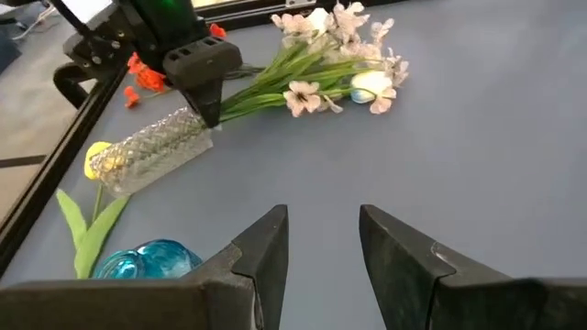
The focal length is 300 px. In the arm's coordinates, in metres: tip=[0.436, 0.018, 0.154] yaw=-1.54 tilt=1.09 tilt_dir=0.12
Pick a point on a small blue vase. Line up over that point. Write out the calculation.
Small blue vase: pixel (160, 259)
Spot straight below the gripper: (347, 326)
Error right in the picture ≈ -0.106 m
Error up in the picture ≈ 0.020 m
Picture right, in the arm's axes = (cos(yaw), sin(yaw)) = (cos(-1.54), sin(-1.54)) = (0.031, -1.000)
Picture up, in the arm's axes = (-sin(yaw), cos(yaw)) = (1.000, 0.031)
Move = error right × picture right + error up × picture up = -0.106 × (0.031, -1.000) + 0.020 × (1.000, 0.031) = (0.017, 0.107) m
Target = tip + move = (0.436, 0.018) + (0.017, 0.107) = (0.453, 0.125) m
Length of the move = √(0.017² + 0.107²) = 0.108 m
Lined up before the move (within 0.02 m)? 0.108 ≥ 0.02, so no
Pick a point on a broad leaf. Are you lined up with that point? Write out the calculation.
Broad leaf: pixel (90, 247)
Spot straight below the gripper: (347, 326)
Error right in the picture ≈ -0.247 m
Error up in the picture ≈ 0.081 m
Picture right, in the arm's axes = (cos(yaw), sin(yaw)) = (cos(-1.54), sin(-1.54)) = (0.031, -1.000)
Picture up, in the arm's axes = (-sin(yaw), cos(yaw)) = (1.000, 0.031)
Move = error right × picture right + error up × picture up = -0.247 × (0.031, -1.000) + 0.081 × (1.000, 0.031) = (0.073, 0.250) m
Target = tip + move = (0.436, 0.018) + (0.073, 0.250) = (0.509, 0.268) m
Length of the move = √(0.073² + 0.250²) = 0.260 m
Lined up (within 0.02 m)? 0.260 ≥ 0.02, so no
